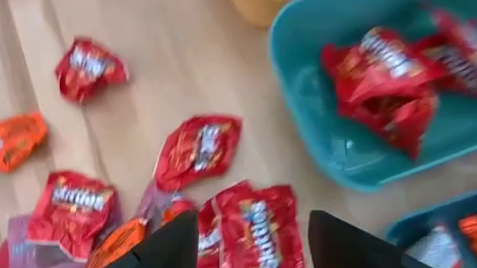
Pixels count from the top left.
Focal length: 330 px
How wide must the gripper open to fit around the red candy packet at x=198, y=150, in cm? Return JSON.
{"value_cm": 5.3}
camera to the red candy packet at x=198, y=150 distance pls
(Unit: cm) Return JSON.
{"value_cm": 28.4}
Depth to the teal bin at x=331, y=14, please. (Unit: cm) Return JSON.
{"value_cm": 25.5}
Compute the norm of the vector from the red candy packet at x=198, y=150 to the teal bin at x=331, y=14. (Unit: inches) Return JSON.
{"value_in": 6.0}
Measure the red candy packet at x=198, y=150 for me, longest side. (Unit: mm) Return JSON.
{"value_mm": 79}
